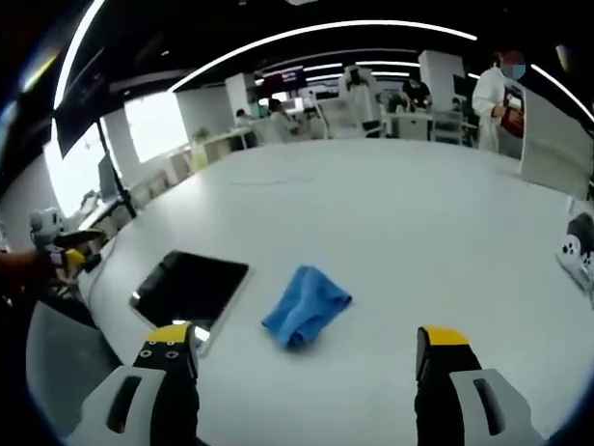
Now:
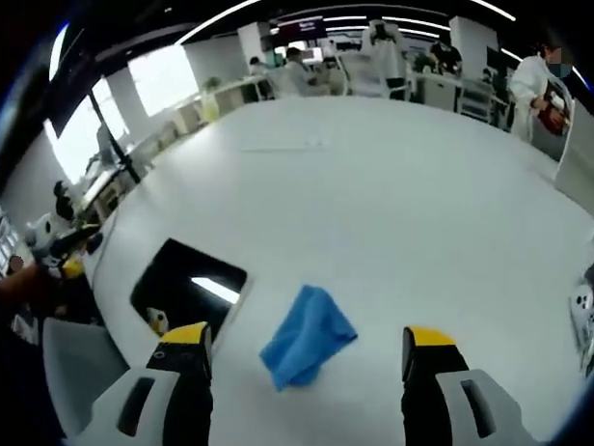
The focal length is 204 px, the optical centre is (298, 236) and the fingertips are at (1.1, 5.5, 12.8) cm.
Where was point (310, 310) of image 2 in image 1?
[307, 282]
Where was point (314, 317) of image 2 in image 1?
[311, 288]
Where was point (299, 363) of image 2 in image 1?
[300, 317]
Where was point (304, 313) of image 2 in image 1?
[301, 286]
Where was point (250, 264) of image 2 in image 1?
[250, 261]
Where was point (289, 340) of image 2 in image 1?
[290, 307]
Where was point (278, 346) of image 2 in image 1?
[279, 313]
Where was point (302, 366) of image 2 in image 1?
[303, 319]
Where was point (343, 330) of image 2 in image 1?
[337, 294]
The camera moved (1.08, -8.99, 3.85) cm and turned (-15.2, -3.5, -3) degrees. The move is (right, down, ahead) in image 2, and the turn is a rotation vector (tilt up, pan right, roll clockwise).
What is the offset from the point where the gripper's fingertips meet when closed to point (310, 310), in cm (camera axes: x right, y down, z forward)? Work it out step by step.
Match in image 1: (307, 282)
Lens distortion: small
With the camera's turn undone = (307, 282) rotated by (15.2, 3.5, 3) degrees = (318, 228)
Parallax in y = 228 - 310 = -82 px
Pixels from centre = 228 - 236 = -8 px
Depth = (focal length * move down - pixels from centre * move ahead) / parallax = (204 * (-8.99) - (-8) * 3.85) / (-82) = (-1833.96 - (-30.8)) / (-82) = -1803.16 / (-82) = 22.0 cm
Right of the camera ≈ 1.5 cm
Down from the camera ≈ 8.4 cm
Offset = (right, down, depth) - fingertips = (1.5, 8.4, 22.0) - (1.1, 5.5, 12.8) = (0.4, 2.9, 9.2) cm
Would closing now pinch that exact spot? no
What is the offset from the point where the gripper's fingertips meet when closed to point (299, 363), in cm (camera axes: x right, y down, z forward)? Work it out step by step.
Match in image 1: (300, 317)
Lens distortion: too large to triangulate
Depth ≈ 16.4 cm
Right of the camera ≈ 0.1 cm
Down from the camera ≈ 11.9 cm
Offset = (right, down, depth) - fingertips = (0.1, 11.9, 16.4) - (1.1, 5.5, 12.8) = (-1.0, 6.4, 3.6) cm
Would closing now pinch that exact spot? no
